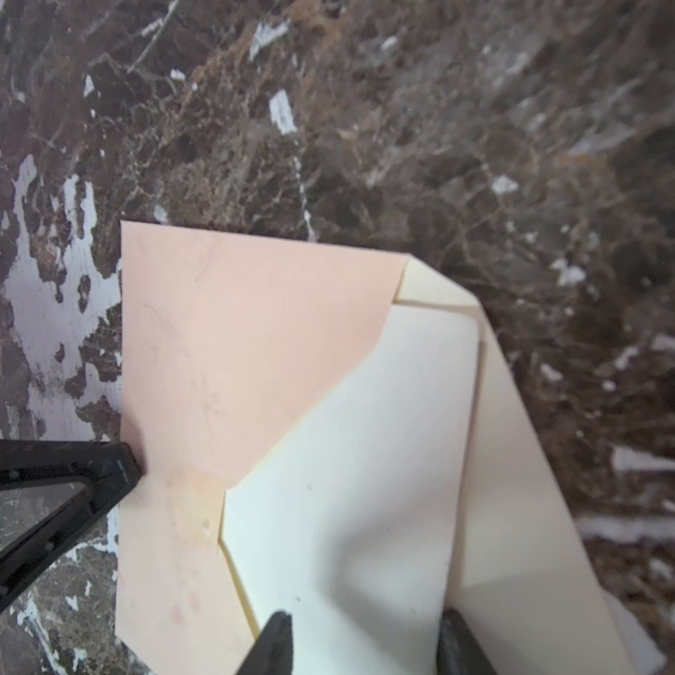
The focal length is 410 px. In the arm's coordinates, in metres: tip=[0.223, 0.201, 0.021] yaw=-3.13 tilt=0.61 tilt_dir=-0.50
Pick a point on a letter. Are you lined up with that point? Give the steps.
Letter: pixel (350, 482)
Where the gripper would land, going straight down: (378, 574)
Gap right in the image ≈ -0.010 m
Gap up in the image ≈ 0.020 m
Image right, in the arm's axes = (cos(yaw), sin(yaw)) = (cos(-3.13), sin(-3.13)) = (-1.000, -0.012)
Image up, in the arm's axes = (-sin(yaw), cos(yaw)) = (0.012, -1.000)
Move = gap right × image right + gap up × image up = -0.010 × (-1.000, -0.012) + 0.020 × (0.012, -1.000) = (0.010, -0.020) m
Target = tip + move = (0.223, 0.201) + (0.010, -0.020) = (0.233, 0.181) m
Length of the move = √(0.010² + (-0.020)²) = 0.022 m
Lined up (within 0.02 m)? 0.022 ≥ 0.02, so no
